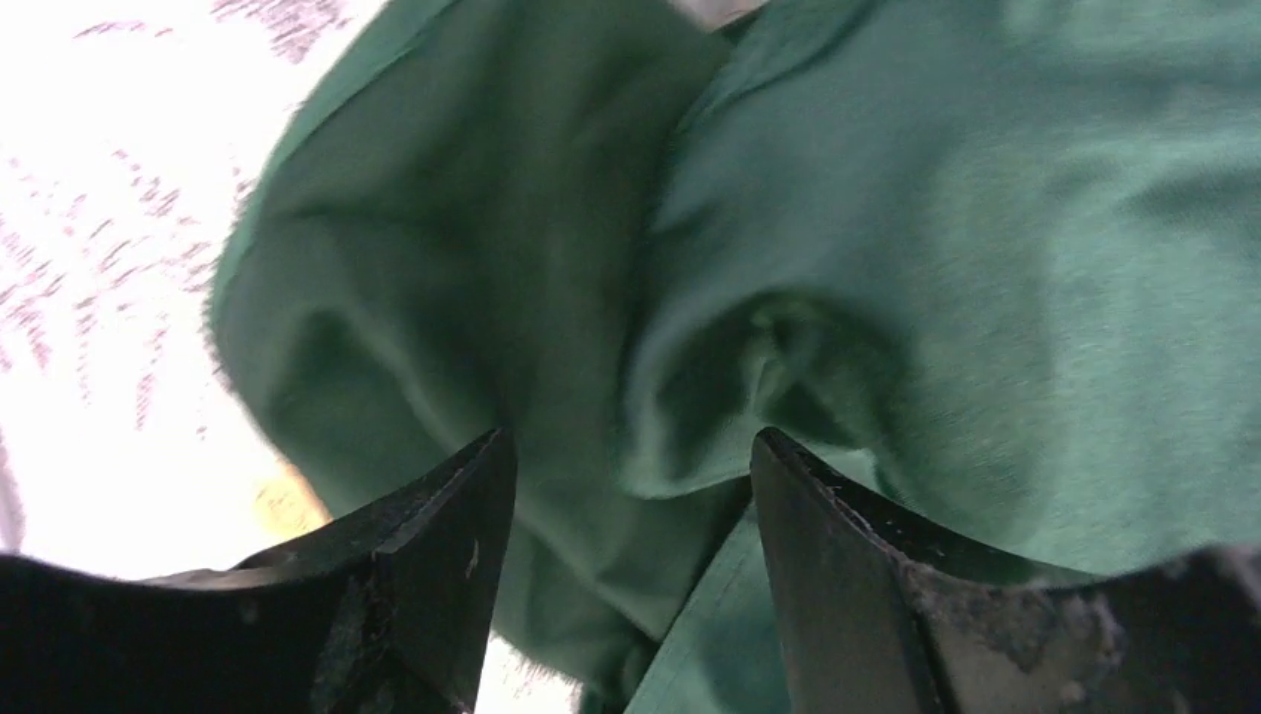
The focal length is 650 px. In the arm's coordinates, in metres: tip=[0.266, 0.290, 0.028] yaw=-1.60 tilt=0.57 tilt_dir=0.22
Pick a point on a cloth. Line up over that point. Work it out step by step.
Cloth: pixel (562, 278)
Where the gripper would land: (633, 441)
Offset right in the image ≈ -0.016 m
Offset up in the image ≈ 0.038 m
Image right, in the arm's axes = (cos(yaw), sin(yaw)) = (cos(-1.60), sin(-1.60)) = (-0.029, -1.000)
Image up, in the arm's axes = (-sin(yaw), cos(yaw)) = (1.000, -0.029)
Move = offset right · image right + offset up · image up = -0.016 · (-0.029, -1.000) + 0.038 · (1.000, -0.029) = (0.038, 0.015) m
Target = tip + move = (0.266, 0.290) + (0.038, 0.015) = (0.304, 0.305) m
Distance to move = √(0.038² + 0.015²) = 0.041 m
Lined up before the move (within 0.02 m)? 0.041 ≥ 0.02, so no
